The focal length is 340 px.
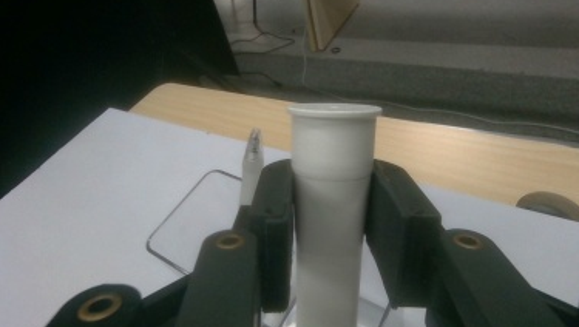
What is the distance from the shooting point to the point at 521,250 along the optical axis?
0.24 m

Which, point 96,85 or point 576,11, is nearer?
point 96,85

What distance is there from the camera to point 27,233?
1.185 ft

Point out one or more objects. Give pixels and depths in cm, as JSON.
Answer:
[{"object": "white tube", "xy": [332, 210], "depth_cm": 8.1}]

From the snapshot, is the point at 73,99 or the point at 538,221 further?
the point at 73,99

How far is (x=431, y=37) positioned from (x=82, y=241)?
5.715ft

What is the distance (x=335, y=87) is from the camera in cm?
155.0

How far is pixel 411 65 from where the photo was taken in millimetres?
1528

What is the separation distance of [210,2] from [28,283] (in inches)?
55.25

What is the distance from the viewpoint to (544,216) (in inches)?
9.77

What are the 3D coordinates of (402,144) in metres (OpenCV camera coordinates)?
(0.122, -0.021, 0.357)

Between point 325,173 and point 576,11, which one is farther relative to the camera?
point 576,11

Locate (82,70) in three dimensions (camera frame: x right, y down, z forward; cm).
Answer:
(-67.4, -30.5, 111.2)

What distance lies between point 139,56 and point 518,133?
1.40 meters

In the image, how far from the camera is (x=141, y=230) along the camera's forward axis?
330 millimetres

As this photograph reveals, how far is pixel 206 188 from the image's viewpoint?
0.21 metres

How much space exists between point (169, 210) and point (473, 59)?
1.55 m

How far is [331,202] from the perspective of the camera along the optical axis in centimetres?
8.1
